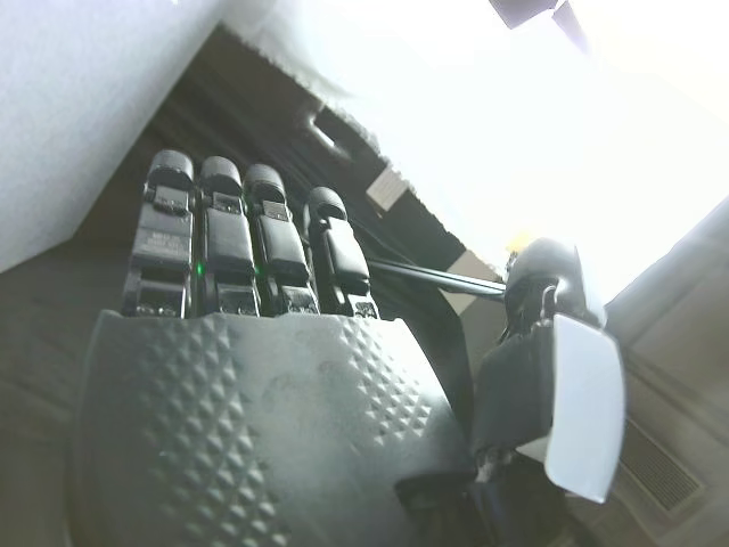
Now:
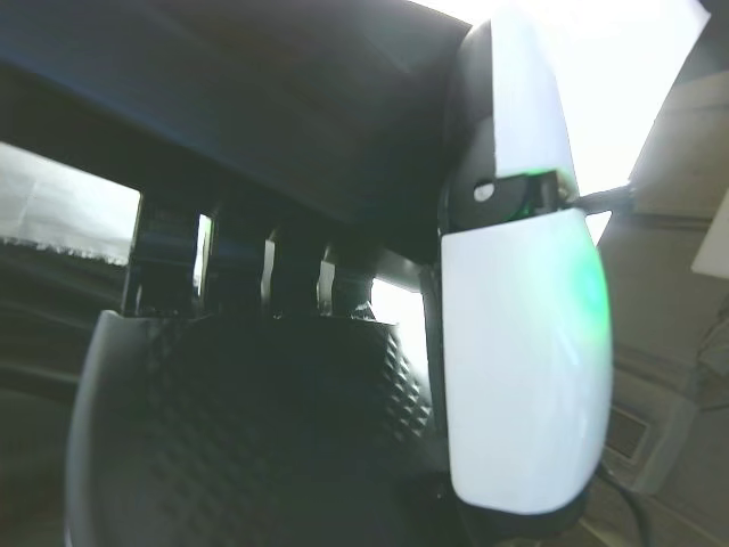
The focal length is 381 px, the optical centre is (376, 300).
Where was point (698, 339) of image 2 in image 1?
out of view
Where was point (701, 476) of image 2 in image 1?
out of view
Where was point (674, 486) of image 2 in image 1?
out of view
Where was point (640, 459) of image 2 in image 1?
[679, 516]
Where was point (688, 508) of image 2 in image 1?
out of view
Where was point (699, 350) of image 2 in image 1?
out of view
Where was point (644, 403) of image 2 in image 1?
[703, 461]
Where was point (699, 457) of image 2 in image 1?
out of view
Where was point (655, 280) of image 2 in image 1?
out of view
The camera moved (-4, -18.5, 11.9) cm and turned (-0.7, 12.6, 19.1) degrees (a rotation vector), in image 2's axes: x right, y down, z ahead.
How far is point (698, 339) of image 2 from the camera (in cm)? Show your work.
Same point in image 1: out of view, so can't triangulate
Estimated depth ≈ 128.0 cm
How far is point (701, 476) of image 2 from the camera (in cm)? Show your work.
Same point in image 1: out of view, so can't triangulate
Estimated depth ≈ 129.1 cm
